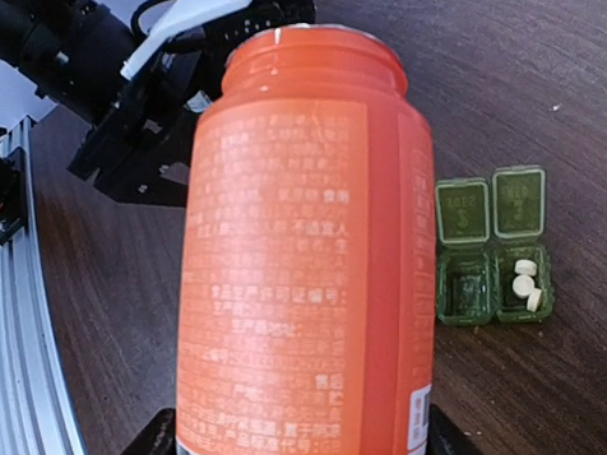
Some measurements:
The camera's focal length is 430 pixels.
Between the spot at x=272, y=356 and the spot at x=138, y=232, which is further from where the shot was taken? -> The spot at x=138, y=232.
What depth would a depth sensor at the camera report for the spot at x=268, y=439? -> Approximately 0.063 m.
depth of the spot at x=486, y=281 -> Approximately 0.221 m.
